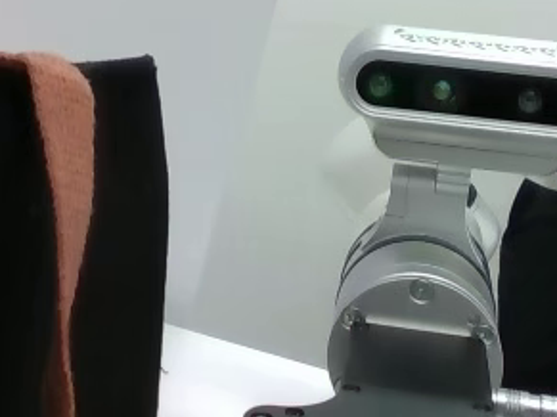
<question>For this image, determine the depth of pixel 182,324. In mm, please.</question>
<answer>879 mm</answer>
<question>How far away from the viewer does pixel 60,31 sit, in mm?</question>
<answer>796 mm</answer>
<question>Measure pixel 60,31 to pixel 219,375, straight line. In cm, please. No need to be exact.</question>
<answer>26 cm</answer>
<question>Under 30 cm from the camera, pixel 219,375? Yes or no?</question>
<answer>no</answer>
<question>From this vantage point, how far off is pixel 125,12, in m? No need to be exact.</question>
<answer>0.80 m</answer>
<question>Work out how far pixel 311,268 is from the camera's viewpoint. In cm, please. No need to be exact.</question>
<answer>156 cm</answer>
